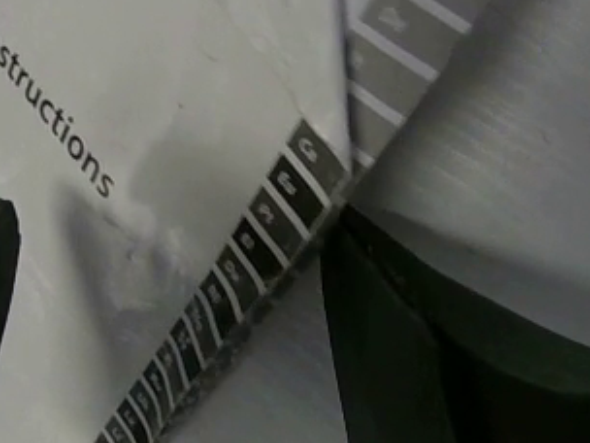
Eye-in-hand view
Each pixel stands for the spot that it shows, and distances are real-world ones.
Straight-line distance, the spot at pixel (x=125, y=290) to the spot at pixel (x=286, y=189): 0.075 metres.
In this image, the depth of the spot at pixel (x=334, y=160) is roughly 0.112 metres.
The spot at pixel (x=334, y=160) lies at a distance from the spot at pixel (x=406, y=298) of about 0.023 metres.
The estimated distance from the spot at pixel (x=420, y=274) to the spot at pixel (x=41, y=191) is 0.110 metres.
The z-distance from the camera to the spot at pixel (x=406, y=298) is 0.101 metres.
